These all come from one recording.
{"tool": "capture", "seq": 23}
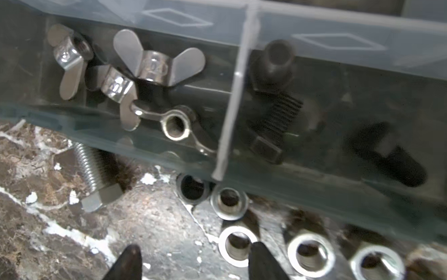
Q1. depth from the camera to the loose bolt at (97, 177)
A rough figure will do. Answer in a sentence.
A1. The loose bolt at (97, 177) lies at roughly 140 mm from the camera.

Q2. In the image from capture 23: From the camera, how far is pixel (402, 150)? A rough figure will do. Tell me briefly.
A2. Measured from the camera, pixel (402, 150) is 123 mm away.

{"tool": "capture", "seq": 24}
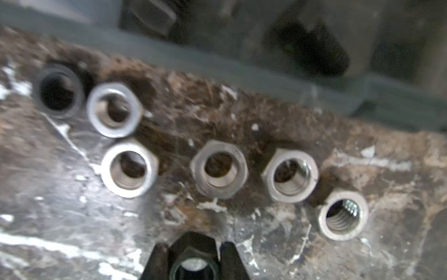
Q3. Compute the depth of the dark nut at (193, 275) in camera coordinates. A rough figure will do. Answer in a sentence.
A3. Along the camera's viewing axis, the dark nut at (193, 275) is 101 mm out.

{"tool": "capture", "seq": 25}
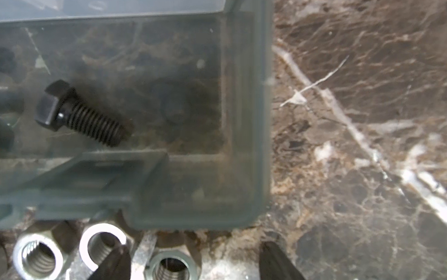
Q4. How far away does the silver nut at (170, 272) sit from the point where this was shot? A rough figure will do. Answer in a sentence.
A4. From the viewpoint of this photo, the silver nut at (170, 272) is 113 mm away.

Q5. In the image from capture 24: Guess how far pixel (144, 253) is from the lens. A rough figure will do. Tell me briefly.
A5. The distance between the lens and pixel (144, 253) is 117 mm.

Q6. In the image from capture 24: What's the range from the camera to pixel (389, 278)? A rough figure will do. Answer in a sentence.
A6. Relative to the camera, pixel (389, 278) sits at a depth of 143 mm.

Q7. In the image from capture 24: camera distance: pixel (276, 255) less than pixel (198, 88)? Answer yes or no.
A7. No

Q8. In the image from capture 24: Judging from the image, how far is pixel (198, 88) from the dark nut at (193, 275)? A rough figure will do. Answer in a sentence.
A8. The estimated distance from the dark nut at (193, 275) to pixel (198, 88) is 77 mm.

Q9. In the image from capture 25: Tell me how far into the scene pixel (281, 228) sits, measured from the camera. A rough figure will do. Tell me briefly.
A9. Looking through the camera, pixel (281, 228) is about 117 mm away.

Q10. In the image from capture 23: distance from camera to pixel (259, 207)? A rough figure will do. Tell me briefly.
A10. The distance between the lens and pixel (259, 207) is 148 mm.

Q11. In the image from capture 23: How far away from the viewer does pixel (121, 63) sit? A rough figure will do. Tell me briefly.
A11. From the lens, pixel (121, 63) is about 142 mm away.

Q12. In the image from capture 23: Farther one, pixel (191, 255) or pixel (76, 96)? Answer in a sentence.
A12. Given pixel (191, 255) and pixel (76, 96), the farther one from the lens is pixel (191, 255).

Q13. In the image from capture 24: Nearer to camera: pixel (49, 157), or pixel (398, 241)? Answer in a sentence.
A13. Of the two, pixel (49, 157) and pixel (398, 241), the one nearest the camera is pixel (49, 157).

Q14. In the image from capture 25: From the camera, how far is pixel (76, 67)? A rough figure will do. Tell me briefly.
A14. Pixel (76, 67) lies at roughly 94 mm from the camera.

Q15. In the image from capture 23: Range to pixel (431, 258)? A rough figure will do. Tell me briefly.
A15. Along the camera's viewing axis, pixel (431, 258) is 142 mm out.

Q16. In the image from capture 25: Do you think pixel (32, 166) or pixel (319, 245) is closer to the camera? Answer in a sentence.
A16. Between pixel (32, 166) and pixel (319, 245), the one closer to the camera is pixel (32, 166).

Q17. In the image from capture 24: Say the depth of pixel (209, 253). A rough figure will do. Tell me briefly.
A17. Pixel (209, 253) sits 97 mm from the camera.

